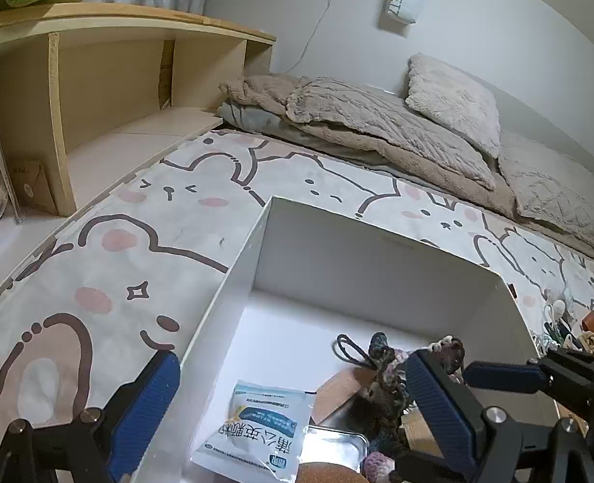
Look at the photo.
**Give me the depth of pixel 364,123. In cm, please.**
74.7 centimetres

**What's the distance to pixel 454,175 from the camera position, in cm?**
77.1 centimetres

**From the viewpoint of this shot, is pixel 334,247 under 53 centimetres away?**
yep

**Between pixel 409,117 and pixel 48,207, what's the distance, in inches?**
35.6 inches

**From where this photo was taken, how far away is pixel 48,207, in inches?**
11.8 inches

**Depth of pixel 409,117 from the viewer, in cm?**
80.4 centimetres

